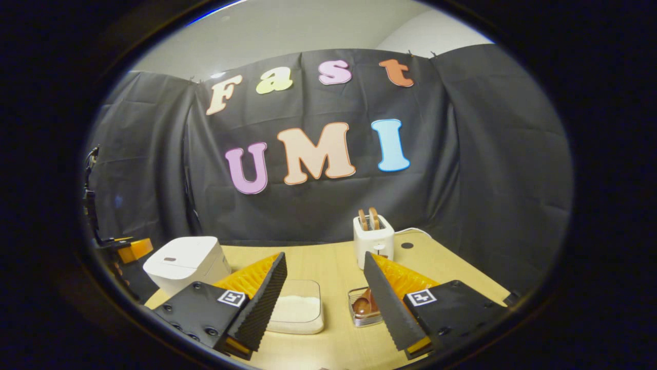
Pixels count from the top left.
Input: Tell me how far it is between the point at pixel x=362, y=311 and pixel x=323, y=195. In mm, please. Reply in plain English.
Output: Pixel x=323, y=195 lies at a distance from the point at pixel x=362, y=311 of about 621 millimeters.
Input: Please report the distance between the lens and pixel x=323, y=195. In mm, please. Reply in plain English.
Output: From the lens, pixel x=323, y=195 is about 810 millimeters away.
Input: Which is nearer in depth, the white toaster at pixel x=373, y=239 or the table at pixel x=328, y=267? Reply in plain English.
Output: Of the white toaster at pixel x=373, y=239 and the table at pixel x=328, y=267, the camera is closer to the white toaster.
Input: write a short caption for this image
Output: Fisheye view of a two-jaw gripper over a wooden table, with a dark curtain and colorful letters behind it.
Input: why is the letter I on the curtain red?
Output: The I isn't red, it's blue.
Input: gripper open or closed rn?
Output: It's open, with a clear gap between the two jaws.
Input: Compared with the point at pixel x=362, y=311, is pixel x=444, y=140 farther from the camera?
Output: yes
